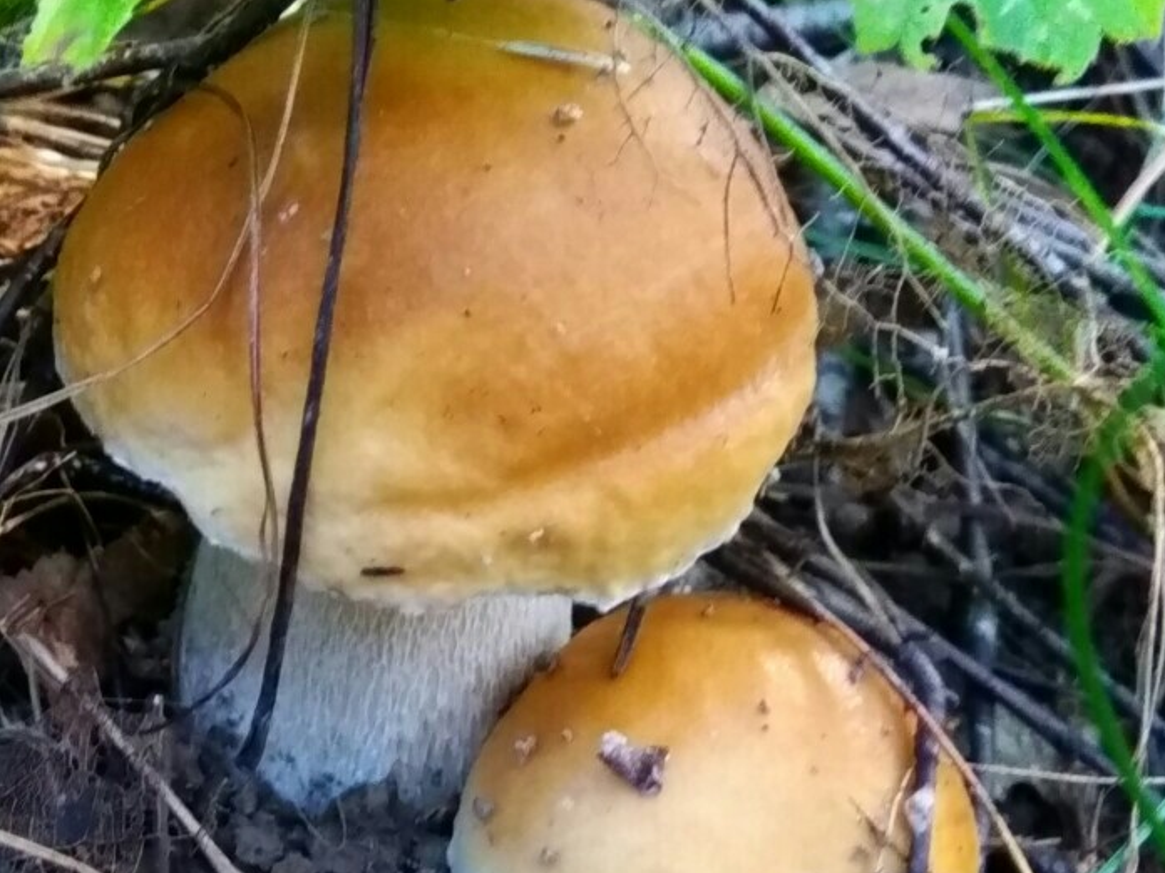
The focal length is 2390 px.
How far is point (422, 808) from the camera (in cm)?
26.8
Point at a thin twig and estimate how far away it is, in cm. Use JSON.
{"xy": [327, 321], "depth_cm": 21.9}
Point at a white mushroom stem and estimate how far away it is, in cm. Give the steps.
Pixel: (359, 681)
Edge pixels: (179, 664), (516, 691)
Size in the image = √((516 - 179)² + (691 - 664)²) = 338 px
Physical size ≈ 3.7 cm
Distance from the camera = focal length · physical size / size in the image = 2390 · 3.7 / 338 = 26.2 cm
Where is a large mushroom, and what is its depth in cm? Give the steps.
Pixel: (449, 357)
Edge pixels: (236, 741), (616, 15)
Size in the image = √((616 - 236)² + (741 - 15)²) = 819 px
Physical size ≈ 7.8 cm
Distance from the camera = focal length · physical size / size in the image = 2390 · 7.8 / 819 = 22.8 cm
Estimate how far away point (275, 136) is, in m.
0.225
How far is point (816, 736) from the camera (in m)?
0.249
